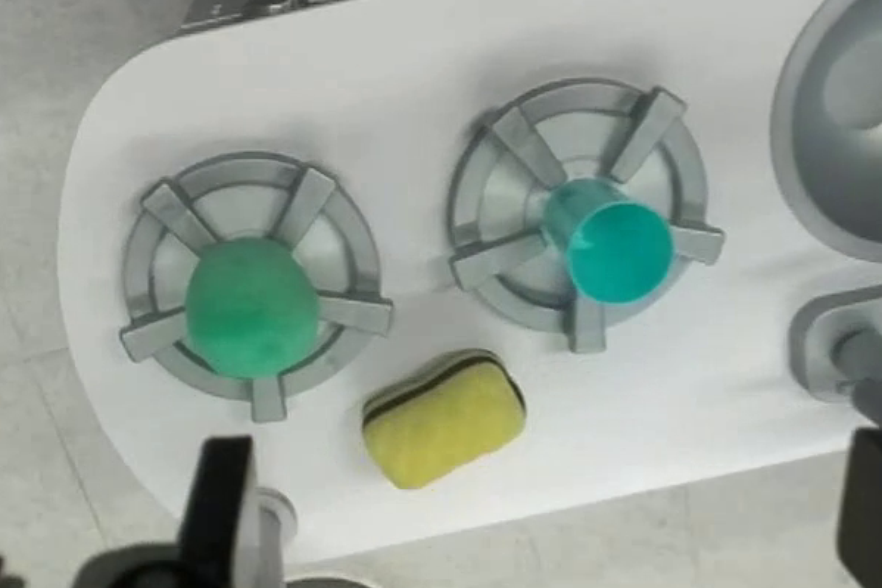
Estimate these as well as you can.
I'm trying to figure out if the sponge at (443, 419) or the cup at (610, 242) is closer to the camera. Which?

The cup.

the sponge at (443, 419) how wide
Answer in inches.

2.1 inches.

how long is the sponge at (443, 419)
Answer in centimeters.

8.5 centimeters.

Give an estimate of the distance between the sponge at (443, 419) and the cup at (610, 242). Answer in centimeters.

13.7 centimeters.

